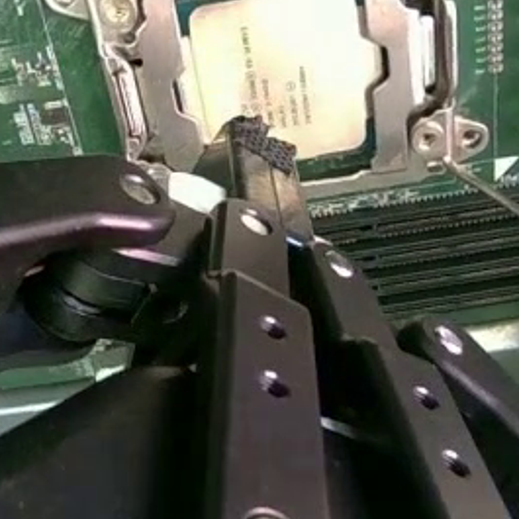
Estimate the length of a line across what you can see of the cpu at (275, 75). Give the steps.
Actual size ~ 4.6 cm
Edges: (186, 89), (378, 61)
Apparent size = sqrt((378 - 186)**2 + (89 - 61)**2) = 194 px
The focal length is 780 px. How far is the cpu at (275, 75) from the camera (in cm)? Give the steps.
Distance from the camera = focal length * actual size / apparent size = 780 * 4.6 / 194 = 18.5 cm
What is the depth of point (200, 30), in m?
0.179
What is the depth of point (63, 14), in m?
0.186
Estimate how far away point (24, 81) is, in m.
0.195
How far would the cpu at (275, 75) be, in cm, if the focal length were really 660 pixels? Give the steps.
Distance from the camera = focal length * actual size / apparent size = 660 * 4.6 / 194 = 15.6 cm
